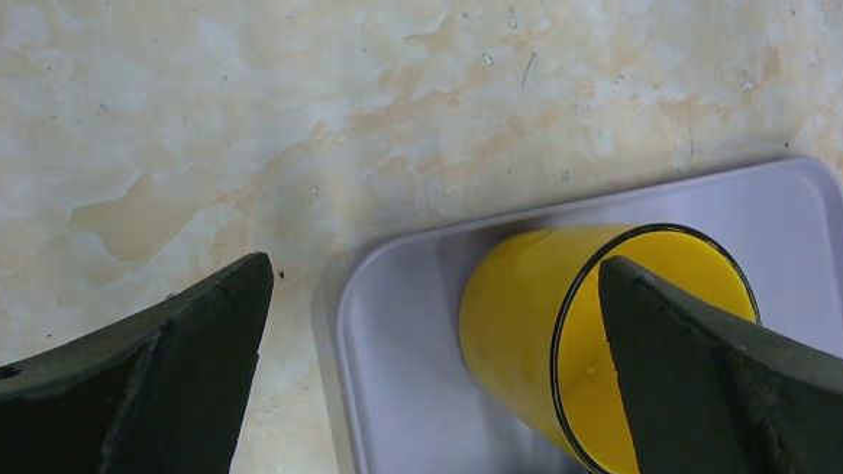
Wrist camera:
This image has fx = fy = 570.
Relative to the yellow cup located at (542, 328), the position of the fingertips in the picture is higher.
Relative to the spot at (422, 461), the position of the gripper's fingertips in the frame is higher.
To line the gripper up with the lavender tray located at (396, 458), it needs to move 1.6 cm to the left.
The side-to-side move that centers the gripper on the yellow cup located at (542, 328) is 3.4 cm to the right.
